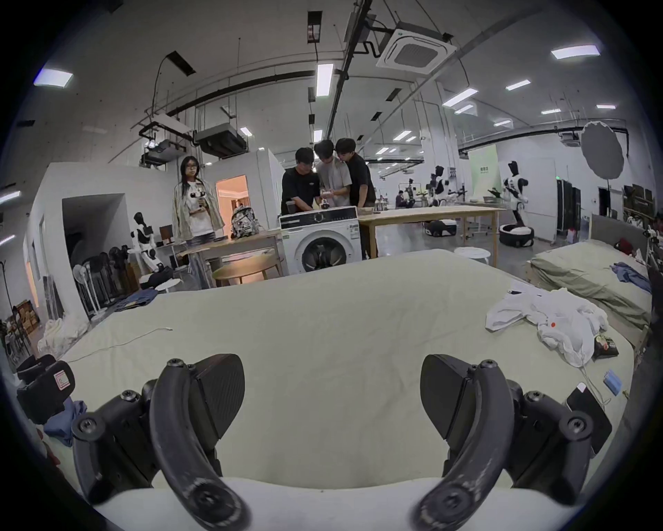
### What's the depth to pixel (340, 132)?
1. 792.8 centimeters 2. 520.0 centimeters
1

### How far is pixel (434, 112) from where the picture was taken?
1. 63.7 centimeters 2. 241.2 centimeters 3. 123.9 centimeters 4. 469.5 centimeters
4

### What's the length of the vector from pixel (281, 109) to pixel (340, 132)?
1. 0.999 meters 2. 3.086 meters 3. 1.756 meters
2

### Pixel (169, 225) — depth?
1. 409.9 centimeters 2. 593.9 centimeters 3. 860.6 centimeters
1

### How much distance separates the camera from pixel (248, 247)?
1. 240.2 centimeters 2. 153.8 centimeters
2

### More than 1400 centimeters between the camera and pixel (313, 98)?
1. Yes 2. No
2

